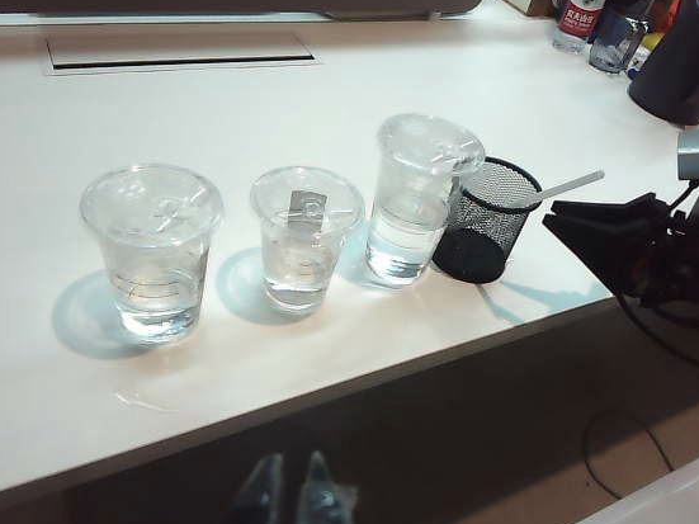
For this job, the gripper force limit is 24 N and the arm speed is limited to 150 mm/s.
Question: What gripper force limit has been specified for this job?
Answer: The specified gripper force limit is 24 N.

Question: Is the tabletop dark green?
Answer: No, it is white.

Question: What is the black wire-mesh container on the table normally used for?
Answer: It is normally used for holding pens and other stationery.

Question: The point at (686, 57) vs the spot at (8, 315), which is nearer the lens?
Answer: the spot at (8, 315)

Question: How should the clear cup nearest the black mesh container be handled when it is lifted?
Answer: Grip gently and keep upright.

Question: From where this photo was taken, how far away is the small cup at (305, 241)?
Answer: 45.6 cm

